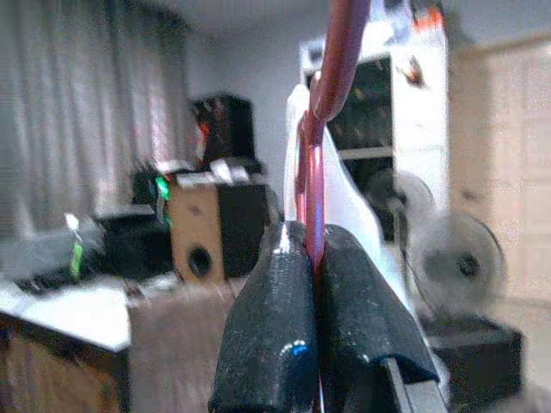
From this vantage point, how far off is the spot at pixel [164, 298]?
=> 23.1 in
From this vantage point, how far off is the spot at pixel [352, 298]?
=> 2.5 in
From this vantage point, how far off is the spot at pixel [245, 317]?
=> 2.4 in
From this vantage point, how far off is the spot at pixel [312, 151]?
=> 3.4 in
